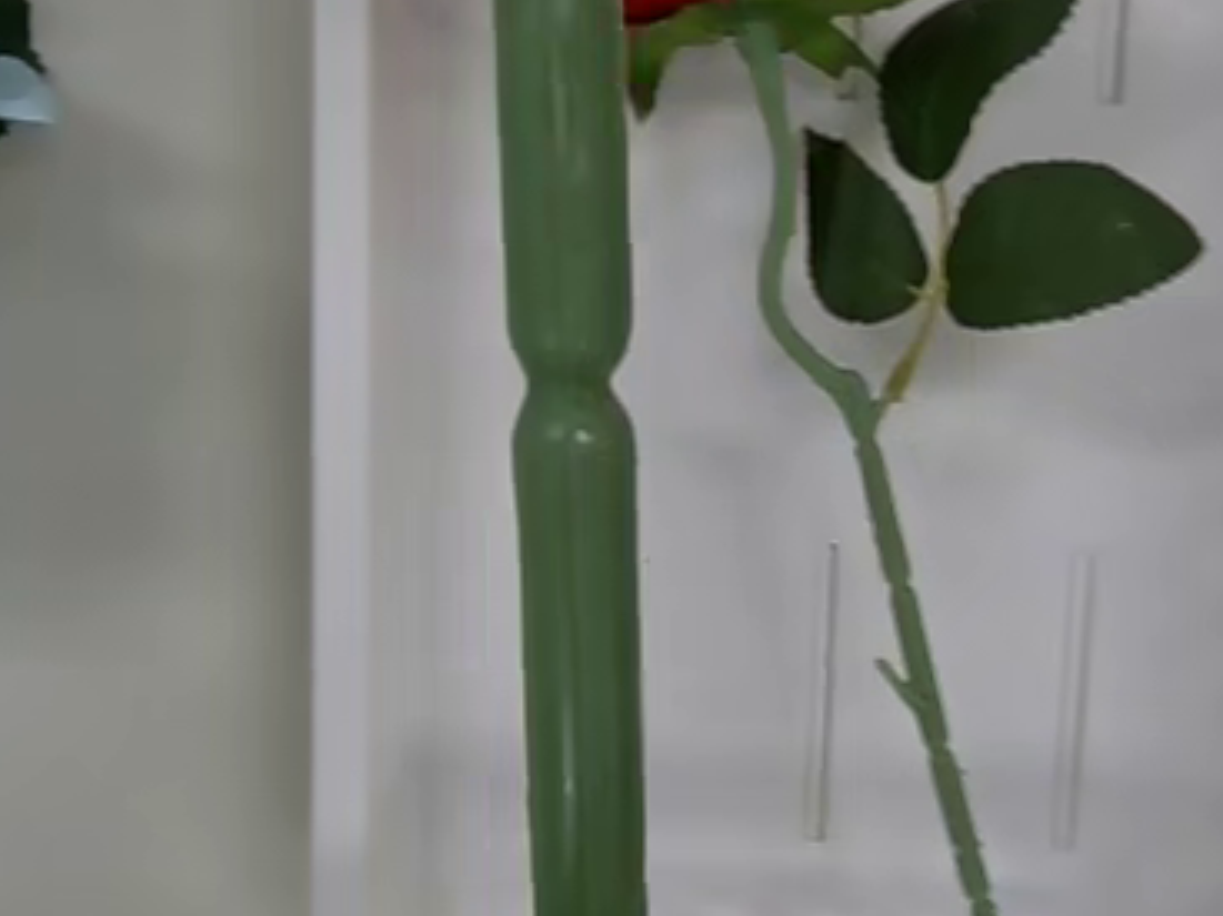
If the stem at (921, 691) were knocked straight sideways toward the closer of the photo's left and right edges, which edge would it head for, right or left?
right
If you were moving the big leaf at (1044, 238) instead, would you move it right or left, as the camera sees it, to put it dead centre?
left
If the arm reached for the image centre instead of the big leaf at (1044, 238), which way would it be off from the big leaf at (1044, 238), right or left?
left
